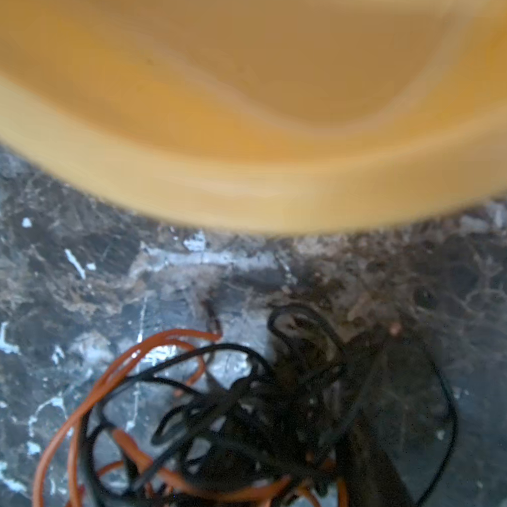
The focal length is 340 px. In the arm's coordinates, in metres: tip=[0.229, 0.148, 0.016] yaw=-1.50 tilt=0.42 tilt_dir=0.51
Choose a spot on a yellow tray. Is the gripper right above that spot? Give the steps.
Yellow tray: pixel (406, 33)
Where the gripper would land: (293, 427)
Error right in the image: about 0.028 m
Error up in the image: about 0.096 m
Image right, in the arm's axes = (cos(yaw), sin(yaw)) = (cos(-1.50), sin(-1.50)) = (0.071, -0.997)
Image up, in the arm's axes = (-sin(yaw), cos(yaw)) = (0.997, 0.071)
Move = error right * image right + error up * image up = 0.028 * (0.071, -0.997) + 0.096 * (0.997, 0.071) = (0.098, -0.021) m
Target = tip + move = (0.229, 0.148) + (0.098, -0.021) = (0.327, 0.127) m
Distance to move = sqrt(0.098^2 + (-0.021)^2) = 0.100 m
Lined up (within 0.02 m)? 0.100 >= 0.02, so no
